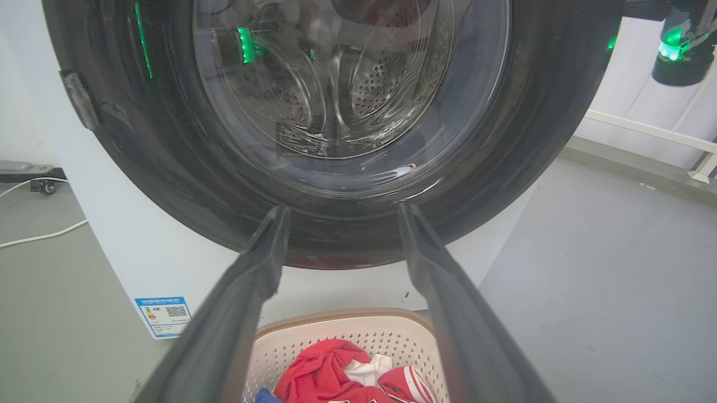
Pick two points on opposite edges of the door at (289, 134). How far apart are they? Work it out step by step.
Actual span ≈ 48.0 cm
Endpoints: (94, 134), (571, 134)
Span in pixels = 571 - 94 = 477 px
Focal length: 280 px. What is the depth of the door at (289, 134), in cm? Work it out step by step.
Depth = focal length · actual span / span in pixels = 280 · 48.0 / 477 = 28.2 cm
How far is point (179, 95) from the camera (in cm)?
24.8
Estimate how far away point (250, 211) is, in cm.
31.1
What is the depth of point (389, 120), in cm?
36.8
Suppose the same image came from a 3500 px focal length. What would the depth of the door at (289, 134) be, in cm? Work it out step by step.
Depth = focal length · actual span / span in pixels = 3500 · 48.0 / 477 = 352.2 cm
